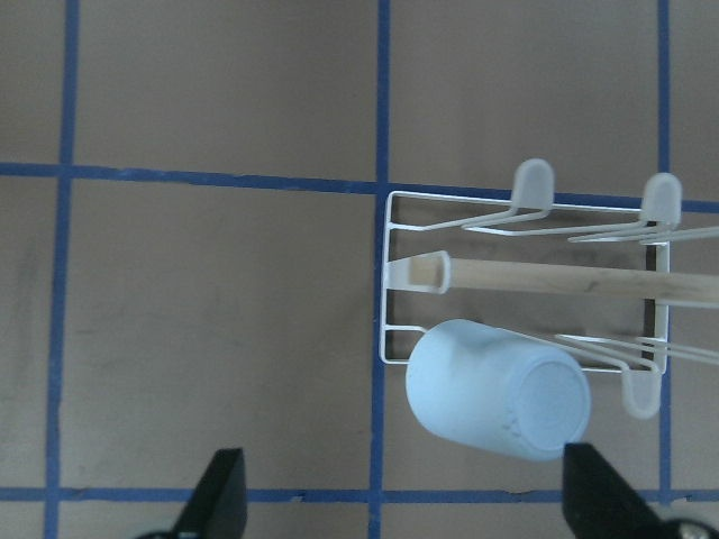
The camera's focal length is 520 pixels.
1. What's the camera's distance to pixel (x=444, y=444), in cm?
About 40.9 centimetres.
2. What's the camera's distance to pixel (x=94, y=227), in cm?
About 38.9 centimetres.
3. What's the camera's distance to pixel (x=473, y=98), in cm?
About 42.0 centimetres.
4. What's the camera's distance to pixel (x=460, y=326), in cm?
About 34.9 centimetres.
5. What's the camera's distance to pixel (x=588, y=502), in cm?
About 12.8 centimetres.
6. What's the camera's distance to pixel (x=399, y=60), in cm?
About 41.5 centimetres.
